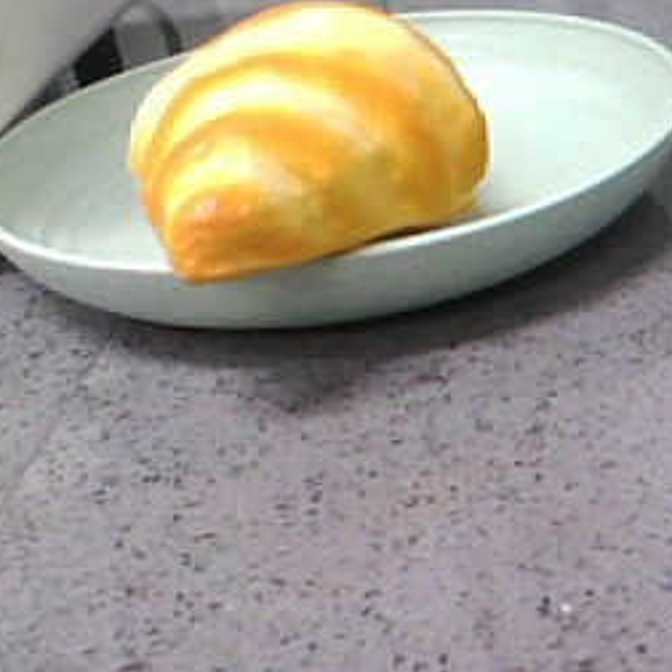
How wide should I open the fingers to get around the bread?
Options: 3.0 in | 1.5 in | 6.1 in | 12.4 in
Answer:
3.0 in
